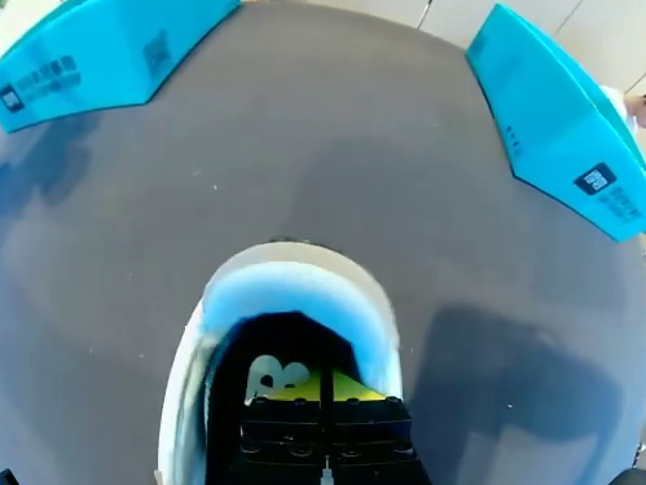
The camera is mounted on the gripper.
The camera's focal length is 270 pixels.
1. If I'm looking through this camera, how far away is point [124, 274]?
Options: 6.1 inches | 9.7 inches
6.1 inches
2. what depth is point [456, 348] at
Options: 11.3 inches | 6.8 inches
6.8 inches
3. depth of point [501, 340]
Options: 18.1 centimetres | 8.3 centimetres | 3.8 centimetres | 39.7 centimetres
18.1 centimetres
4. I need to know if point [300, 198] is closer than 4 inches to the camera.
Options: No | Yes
No
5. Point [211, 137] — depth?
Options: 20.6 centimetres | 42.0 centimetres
20.6 centimetres
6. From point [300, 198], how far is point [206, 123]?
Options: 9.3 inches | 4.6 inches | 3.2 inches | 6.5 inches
4.6 inches
